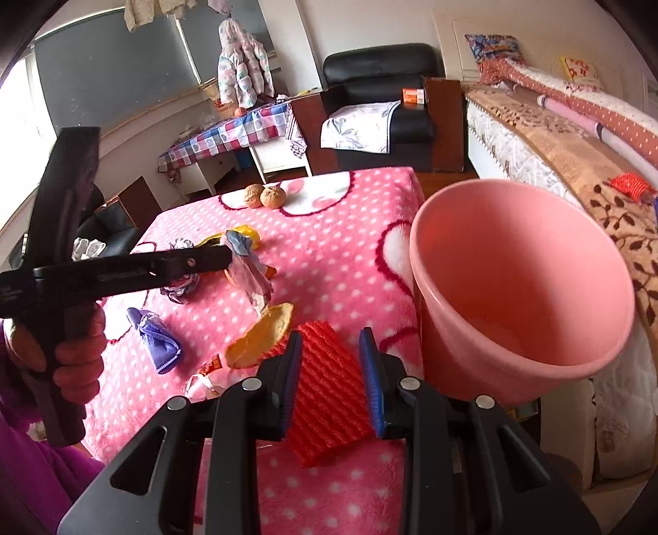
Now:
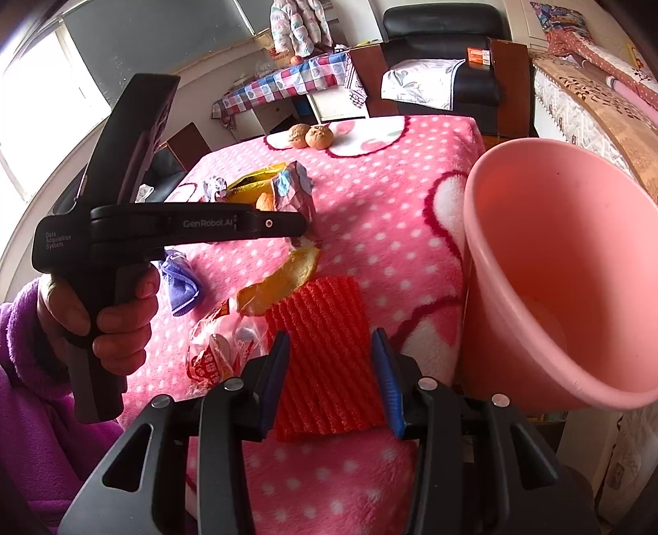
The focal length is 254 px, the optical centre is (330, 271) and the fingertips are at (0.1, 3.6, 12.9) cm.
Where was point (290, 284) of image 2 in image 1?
[268, 338]
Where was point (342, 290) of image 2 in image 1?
[323, 330]
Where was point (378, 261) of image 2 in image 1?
[343, 308]
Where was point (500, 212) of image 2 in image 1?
[445, 251]
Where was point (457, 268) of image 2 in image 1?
[410, 304]
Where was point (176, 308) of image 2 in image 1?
[160, 366]
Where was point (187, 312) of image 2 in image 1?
[171, 370]
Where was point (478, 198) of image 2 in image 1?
[421, 244]
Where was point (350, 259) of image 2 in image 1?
[318, 309]
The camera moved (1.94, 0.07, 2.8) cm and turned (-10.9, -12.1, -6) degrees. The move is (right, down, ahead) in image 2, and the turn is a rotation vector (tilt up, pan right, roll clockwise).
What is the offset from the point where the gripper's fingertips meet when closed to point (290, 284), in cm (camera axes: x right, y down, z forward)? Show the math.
In image 1: (268, 338)
Lens distortion: small
Corrected for the turn = (268, 338) rotated by (10.9, 12.1, 6) degrees = (320, 283)
Disparity in x = 320 - 290 = 30 px
Pixels from centre = 320 - 330 = -10 px
Depth = (focal length * move right - pixels from centre * move ahead) / disparity = (254 * 1.94 - (-10) * 2.8) / 30 = (492.76 - (-28)) / 30 = 520.76 / 30 = 17.4 cm
Right of the camera = (x - centre x) * depth / focal length = (290 - 330) * 17.4 / 254 = -2.7 cm
Down from the camera = (y - centre y) * depth / focal length = (284 - 271) * 17.4 / 254 = 0.9 cm
Offset = (right, down, depth) - fingertips = (-2.7, 0.9, 17.4) - (0.1, 3.6, 12.9) = (-2.8, -2.7, 4.5) cm
Between the fingers? no
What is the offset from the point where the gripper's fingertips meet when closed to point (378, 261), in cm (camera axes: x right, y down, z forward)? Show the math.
In image 1: (343, 308)
Lens distortion: small
Corrected for the turn = (343, 308) rotated by (10.9, 12.1, 6) degrees = (396, 264)
Disparity in x = 396 - 378 = 18 px
Pixels from centre = 396 - 330 = 66 px
Depth = (focal length * move right - pixels from centre * move ahead) / disparity = (254 * 1.94 - 66 * 2.8) / 18 = (492.76 - 184.8) / 18 = 307.96 / 18 = 17.1 cm
Right of the camera = (x - centre x) * depth / focal length = (378 - 330) * 17.1 / 254 = 3.2 cm
Down from the camera = (y - centre y) * depth / focal length = (261 - 271) * 17.1 / 254 = -0.7 cm
Offset = (right, down, depth) - fingertips = (3.2, -0.7, 17.1) - (0.1, 3.6, 12.9) = (3.1, -4.3, 4.2) cm
Between the fingers? no
